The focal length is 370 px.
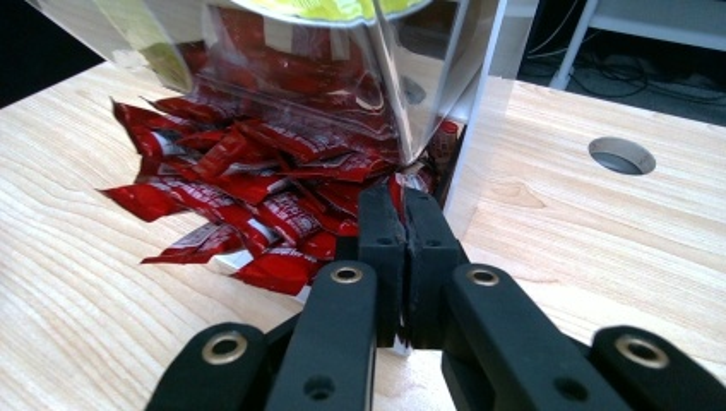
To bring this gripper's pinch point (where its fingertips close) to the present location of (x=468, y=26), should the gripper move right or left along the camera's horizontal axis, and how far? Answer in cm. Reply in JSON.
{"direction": "right", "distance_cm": 2.2}

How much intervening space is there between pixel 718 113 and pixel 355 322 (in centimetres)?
203.2

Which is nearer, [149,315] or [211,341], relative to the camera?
[211,341]

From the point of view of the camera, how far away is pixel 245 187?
0.441 ft

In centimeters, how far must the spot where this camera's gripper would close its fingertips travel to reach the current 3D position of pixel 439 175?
4.7

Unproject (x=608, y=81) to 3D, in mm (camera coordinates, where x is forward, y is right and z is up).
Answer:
(1643, 1096, 551)

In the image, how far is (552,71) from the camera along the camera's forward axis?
1.674 metres

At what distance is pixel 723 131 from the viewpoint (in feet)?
1.070

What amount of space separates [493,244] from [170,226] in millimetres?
225

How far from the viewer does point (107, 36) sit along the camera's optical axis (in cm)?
11.8

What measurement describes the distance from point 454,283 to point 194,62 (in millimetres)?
94

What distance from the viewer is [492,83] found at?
0.425 feet

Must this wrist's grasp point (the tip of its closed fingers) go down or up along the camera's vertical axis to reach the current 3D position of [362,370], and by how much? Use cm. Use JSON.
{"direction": "down", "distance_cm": 1.6}

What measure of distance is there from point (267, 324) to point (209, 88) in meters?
0.141

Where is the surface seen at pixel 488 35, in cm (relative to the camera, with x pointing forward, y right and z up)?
(11.2, 3.8, 5.1)

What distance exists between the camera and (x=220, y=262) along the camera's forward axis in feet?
0.794

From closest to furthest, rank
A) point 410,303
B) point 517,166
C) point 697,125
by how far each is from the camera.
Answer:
point 410,303 → point 517,166 → point 697,125

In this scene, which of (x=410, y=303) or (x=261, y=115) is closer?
(x=410, y=303)

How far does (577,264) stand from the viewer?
234 mm

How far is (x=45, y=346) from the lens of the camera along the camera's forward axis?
207 mm

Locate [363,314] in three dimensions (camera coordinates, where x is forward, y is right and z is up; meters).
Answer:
(0.063, 0.000, -0.018)

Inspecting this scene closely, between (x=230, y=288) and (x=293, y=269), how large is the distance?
0.399 feet

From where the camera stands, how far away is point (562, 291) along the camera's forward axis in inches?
8.70

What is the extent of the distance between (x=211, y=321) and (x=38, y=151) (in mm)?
258

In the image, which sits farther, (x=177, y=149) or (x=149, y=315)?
(x=149, y=315)

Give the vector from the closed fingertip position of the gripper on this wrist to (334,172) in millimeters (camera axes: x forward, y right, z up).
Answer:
(5, -17, 17)

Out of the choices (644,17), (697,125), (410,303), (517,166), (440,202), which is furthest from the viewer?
(644,17)
